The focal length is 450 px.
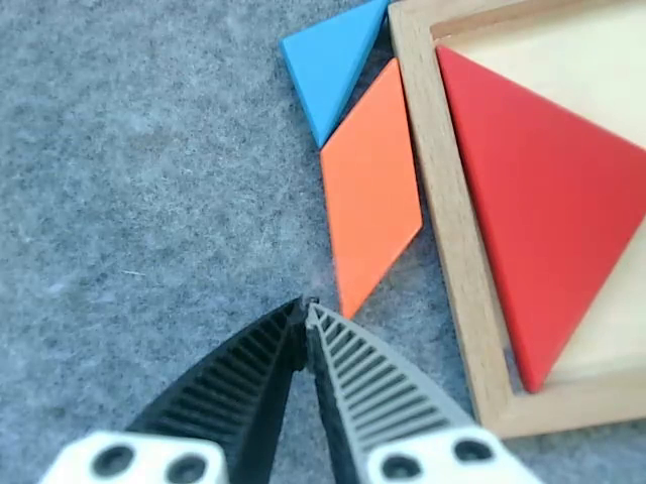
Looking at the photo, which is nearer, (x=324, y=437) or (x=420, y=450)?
(x=420, y=450)

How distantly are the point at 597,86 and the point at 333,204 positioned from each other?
0.258 feet

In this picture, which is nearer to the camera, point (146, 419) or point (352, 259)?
point (146, 419)

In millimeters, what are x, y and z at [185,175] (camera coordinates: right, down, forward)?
(-41, -20, 138)

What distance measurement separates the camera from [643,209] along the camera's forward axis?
11.4 centimetres

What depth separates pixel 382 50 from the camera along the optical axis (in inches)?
5.30

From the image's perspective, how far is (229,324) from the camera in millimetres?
133

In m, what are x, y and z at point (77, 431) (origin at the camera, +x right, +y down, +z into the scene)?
(-0.073, 0.056, 0.136)

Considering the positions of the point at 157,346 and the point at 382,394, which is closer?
the point at 382,394

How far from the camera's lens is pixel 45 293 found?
5.50 inches

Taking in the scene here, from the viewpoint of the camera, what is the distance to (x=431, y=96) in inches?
4.85

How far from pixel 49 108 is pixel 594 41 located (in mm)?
162

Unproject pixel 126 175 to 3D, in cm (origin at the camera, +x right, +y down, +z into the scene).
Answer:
(-6.0, -2.0, 14.0)

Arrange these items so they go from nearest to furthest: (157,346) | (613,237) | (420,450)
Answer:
1. (420,450)
2. (613,237)
3. (157,346)

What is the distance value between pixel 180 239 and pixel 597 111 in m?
0.123

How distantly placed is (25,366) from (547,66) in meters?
0.176

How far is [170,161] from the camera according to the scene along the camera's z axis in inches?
5.45

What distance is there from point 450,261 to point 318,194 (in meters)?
0.042

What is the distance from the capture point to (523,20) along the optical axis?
127 mm

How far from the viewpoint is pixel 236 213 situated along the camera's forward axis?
135mm

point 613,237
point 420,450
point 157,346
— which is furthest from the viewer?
point 157,346

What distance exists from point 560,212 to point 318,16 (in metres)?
0.088

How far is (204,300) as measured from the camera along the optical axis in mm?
134
